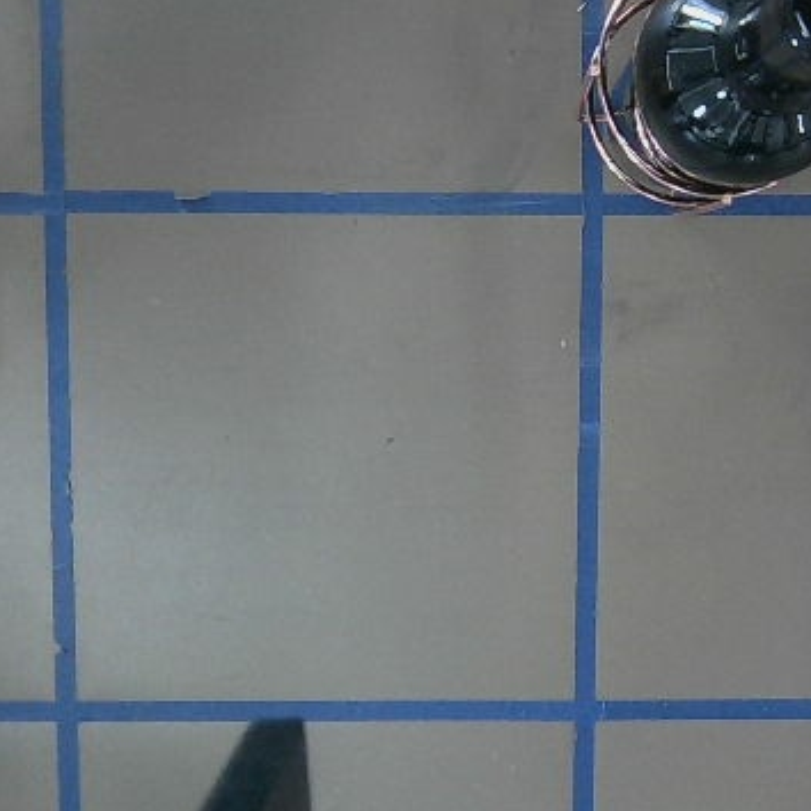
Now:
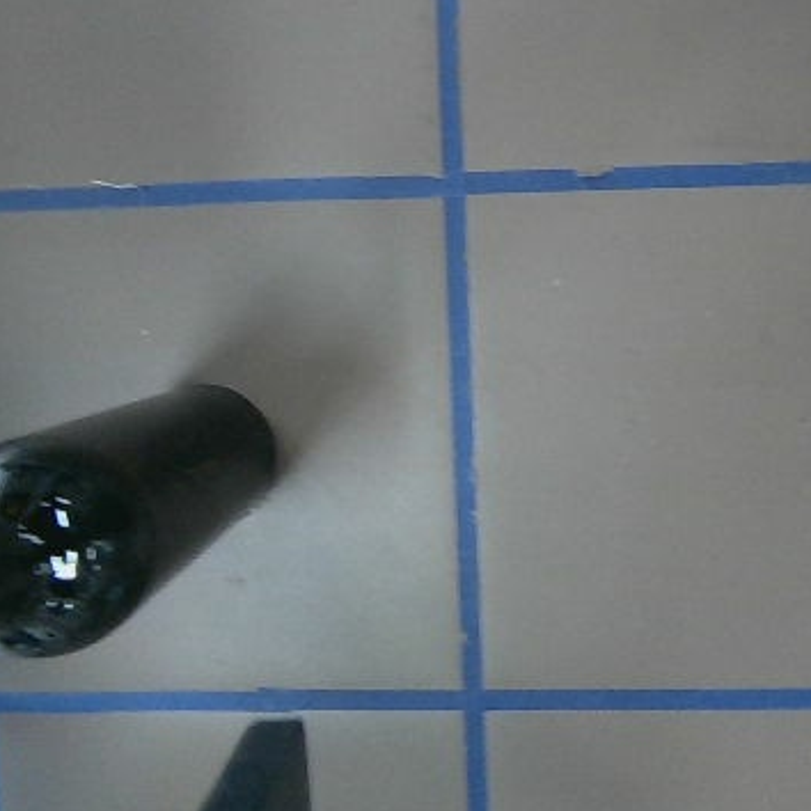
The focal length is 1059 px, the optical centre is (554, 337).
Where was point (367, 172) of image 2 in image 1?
out of view
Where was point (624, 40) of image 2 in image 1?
[222, 68]
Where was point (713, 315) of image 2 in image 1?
[307, 336]
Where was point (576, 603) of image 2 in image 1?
[171, 616]
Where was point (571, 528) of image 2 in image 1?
[167, 541]
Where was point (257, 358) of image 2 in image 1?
out of view
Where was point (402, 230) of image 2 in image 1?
[0, 243]
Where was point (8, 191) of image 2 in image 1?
out of view
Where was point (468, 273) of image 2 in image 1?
[66, 288]
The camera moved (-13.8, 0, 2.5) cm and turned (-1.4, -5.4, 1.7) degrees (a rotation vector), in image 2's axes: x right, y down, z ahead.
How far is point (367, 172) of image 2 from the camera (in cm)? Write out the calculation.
Same point in image 1: out of view, so can't triangulate
Estimated depth ≈ 47.3 cm
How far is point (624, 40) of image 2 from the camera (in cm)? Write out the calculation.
Same point in image 1: (222, 68)
Lens distortion: small
With the camera's turn undone = (222, 68) rotated by (1.4, 5.4, -1.7) degrees = (319, 56)
Shift in x = 319 - 624 = -305 px
Pixels from centre = 319 - 554 = -235 px
Depth = (focal length × move right - pixels from centre × move ahead) / shift = (1059 × (-13.8) - (-235) × 2.5) / (-305) = (-14614.2 - (-587.5)) / (-305) = -14026.7 / (-305) = 46.0 cm
